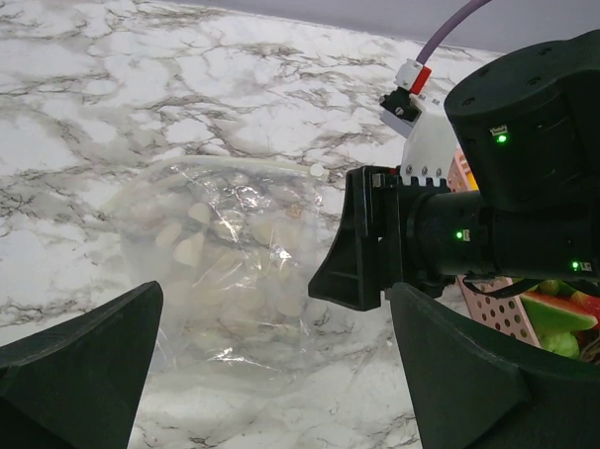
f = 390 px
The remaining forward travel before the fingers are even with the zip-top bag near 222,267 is 16.8 centimetres.
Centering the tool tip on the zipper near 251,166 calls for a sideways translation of 4.5 centimetres to the left.
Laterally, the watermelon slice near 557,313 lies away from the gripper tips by 25.4 centimetres to the right.
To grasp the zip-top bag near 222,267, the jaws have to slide left.
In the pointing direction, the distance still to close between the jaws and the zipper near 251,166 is 30.5 centimetres.
